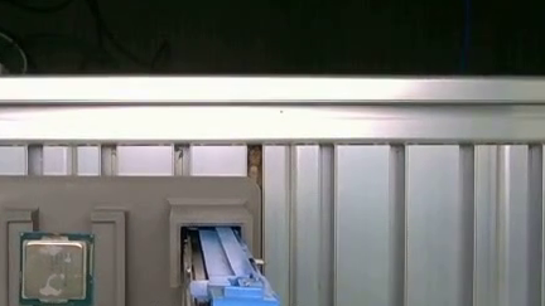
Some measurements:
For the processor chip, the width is 3.4 cm.
